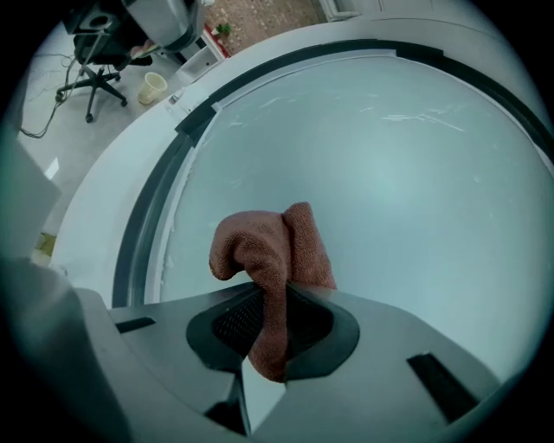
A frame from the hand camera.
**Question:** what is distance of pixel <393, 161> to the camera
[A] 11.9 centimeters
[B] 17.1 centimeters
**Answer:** A

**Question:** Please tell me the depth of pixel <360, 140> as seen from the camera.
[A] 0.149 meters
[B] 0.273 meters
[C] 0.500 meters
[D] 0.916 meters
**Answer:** A

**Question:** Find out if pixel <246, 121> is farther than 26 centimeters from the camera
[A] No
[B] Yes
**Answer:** B

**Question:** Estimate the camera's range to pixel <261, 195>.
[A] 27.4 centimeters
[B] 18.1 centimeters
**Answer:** B

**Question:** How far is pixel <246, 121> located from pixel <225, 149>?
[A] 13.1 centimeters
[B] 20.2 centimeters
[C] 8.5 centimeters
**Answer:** A

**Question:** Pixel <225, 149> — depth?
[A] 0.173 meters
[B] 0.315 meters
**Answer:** B

